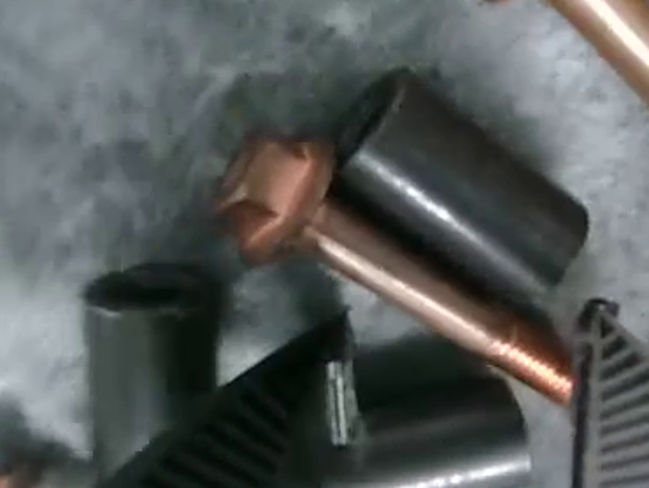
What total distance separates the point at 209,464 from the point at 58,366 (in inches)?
1.24

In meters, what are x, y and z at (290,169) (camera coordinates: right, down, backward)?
(-0.004, -0.009, -0.099)

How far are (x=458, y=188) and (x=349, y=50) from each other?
0.077 feet

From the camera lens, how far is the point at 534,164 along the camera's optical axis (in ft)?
0.368

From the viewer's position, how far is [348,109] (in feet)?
0.355

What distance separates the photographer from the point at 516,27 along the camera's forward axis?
0.105 metres

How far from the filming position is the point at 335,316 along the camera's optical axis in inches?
4.64

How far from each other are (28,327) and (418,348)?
5.6 cm

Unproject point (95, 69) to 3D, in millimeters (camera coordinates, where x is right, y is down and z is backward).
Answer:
(-29, -22, -103)

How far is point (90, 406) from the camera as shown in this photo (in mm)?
115

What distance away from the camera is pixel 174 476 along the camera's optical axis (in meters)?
0.096

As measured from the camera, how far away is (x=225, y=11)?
0.335 feet

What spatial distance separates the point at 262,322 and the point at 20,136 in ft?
0.135

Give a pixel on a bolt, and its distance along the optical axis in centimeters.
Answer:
(374,244), 10.8 centimeters

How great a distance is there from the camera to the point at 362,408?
0.398 feet
